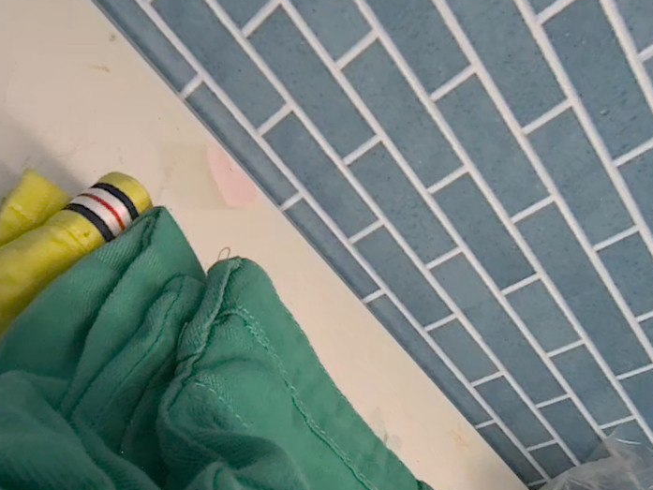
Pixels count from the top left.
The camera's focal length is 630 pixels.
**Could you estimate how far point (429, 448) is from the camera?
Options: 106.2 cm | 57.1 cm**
57.1 cm

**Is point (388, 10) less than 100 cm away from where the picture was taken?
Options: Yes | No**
Yes

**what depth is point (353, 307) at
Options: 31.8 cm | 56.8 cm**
56.8 cm

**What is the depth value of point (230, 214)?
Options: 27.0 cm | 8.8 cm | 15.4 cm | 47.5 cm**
47.5 cm

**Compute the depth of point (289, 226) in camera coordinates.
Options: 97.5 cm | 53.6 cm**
53.6 cm

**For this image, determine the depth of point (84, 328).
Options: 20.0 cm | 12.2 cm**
20.0 cm

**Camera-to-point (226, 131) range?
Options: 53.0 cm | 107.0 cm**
53.0 cm

